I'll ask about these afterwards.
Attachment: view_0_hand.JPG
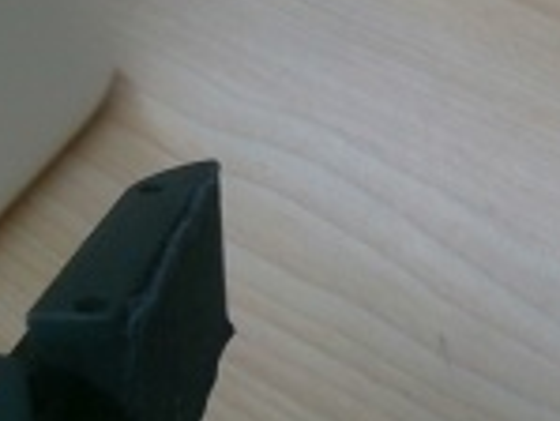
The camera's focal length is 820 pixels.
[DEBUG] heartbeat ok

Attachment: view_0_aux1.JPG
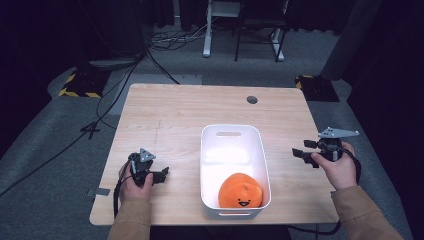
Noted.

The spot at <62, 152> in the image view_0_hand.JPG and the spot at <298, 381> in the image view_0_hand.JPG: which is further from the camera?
The spot at <62, 152> in the image view_0_hand.JPG
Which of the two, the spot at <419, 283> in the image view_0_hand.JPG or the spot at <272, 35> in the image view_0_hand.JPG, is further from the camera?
The spot at <272, 35> in the image view_0_hand.JPG
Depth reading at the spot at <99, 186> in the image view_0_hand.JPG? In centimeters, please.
25.7 cm
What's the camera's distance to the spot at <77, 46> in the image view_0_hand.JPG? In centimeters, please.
23.8 cm
